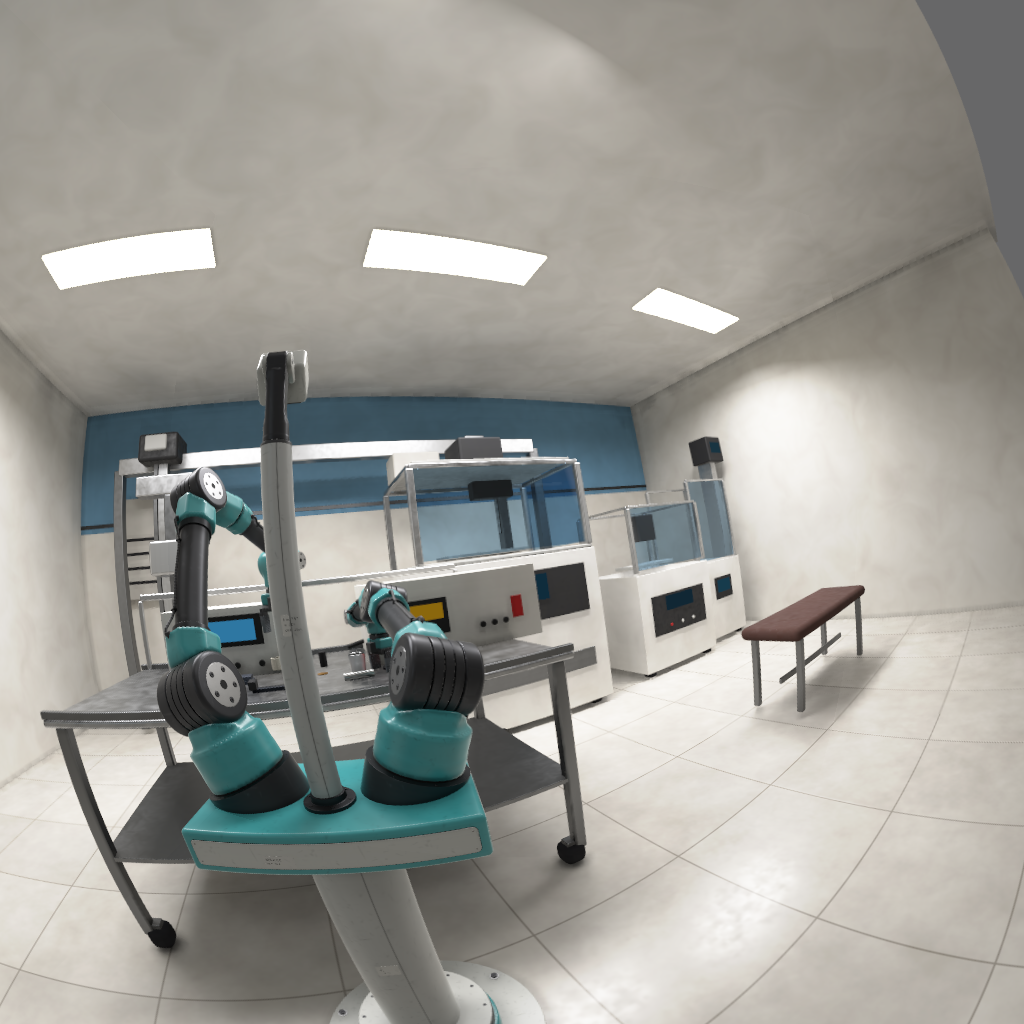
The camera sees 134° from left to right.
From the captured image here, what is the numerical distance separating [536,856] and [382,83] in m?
3.247

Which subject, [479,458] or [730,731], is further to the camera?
[479,458]

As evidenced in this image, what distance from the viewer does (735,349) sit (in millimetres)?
4495

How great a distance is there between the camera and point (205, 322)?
8.341 ft

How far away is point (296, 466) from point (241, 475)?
1.980 feet

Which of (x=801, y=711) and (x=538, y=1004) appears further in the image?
(x=801, y=711)

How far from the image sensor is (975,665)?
150.1cm

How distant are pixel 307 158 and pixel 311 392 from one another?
2979mm

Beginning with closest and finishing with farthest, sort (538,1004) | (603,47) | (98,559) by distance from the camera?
1. (538,1004)
2. (603,47)
3. (98,559)

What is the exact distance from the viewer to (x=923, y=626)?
97.78 inches

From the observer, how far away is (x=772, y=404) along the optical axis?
420.2 cm

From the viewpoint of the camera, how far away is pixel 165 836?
81.6cm

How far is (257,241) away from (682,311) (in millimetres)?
3495

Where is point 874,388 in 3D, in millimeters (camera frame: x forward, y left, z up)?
(3080, -3469, 1182)

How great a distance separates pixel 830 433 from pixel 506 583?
3.892 metres

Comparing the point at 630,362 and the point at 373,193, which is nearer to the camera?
the point at 373,193

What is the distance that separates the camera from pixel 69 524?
8.981 ft

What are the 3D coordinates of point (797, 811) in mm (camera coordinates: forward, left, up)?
(1176, -1116, -1171)

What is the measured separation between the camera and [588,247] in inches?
103.68

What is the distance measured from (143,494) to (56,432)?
5.497ft

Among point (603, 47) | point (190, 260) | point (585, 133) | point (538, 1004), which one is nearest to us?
point (538, 1004)

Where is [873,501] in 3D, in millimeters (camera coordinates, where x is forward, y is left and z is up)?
(3232, -3485, 101)

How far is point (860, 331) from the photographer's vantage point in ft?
10.142
